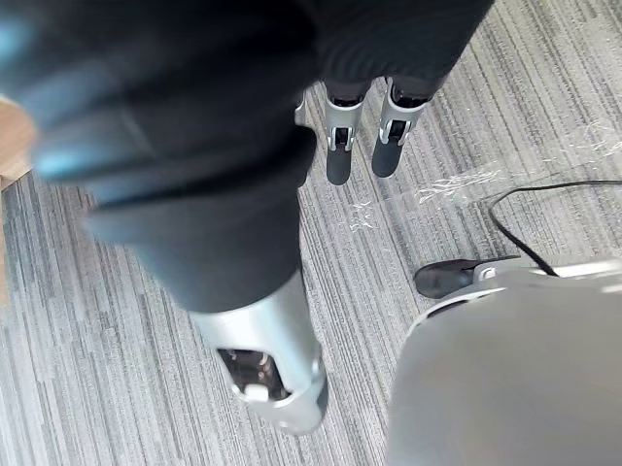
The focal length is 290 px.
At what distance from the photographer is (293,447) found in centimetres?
63.3

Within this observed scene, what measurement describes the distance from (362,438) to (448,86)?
69.4 centimetres

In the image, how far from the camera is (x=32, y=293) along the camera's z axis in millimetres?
957

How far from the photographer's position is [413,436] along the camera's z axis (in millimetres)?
135

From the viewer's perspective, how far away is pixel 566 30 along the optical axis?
1.577 feet

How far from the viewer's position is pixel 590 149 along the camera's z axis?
1.548 ft

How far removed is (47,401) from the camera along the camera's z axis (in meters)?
0.922

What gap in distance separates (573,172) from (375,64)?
0.600m

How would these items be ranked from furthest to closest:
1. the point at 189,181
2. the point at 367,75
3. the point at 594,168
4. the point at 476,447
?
the point at 594,168 > the point at 476,447 > the point at 367,75 > the point at 189,181

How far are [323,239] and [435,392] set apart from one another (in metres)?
0.479

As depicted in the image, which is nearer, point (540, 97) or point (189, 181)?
point (189, 181)

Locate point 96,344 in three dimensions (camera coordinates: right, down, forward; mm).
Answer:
(-584, 287, 847)

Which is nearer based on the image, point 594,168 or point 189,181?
point 189,181

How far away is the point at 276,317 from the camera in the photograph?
58 mm

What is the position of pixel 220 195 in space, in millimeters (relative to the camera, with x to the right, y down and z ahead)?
(-12, -7, 44)

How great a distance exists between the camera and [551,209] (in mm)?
493

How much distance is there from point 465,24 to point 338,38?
3.2cm

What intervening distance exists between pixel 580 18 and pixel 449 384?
67.8 centimetres

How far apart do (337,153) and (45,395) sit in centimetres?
123.6

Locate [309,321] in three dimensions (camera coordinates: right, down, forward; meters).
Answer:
(0.002, 0.019, 0.070)

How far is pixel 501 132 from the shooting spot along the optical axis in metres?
0.516

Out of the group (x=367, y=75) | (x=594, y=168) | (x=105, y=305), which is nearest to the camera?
(x=367, y=75)

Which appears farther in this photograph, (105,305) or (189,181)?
(105,305)
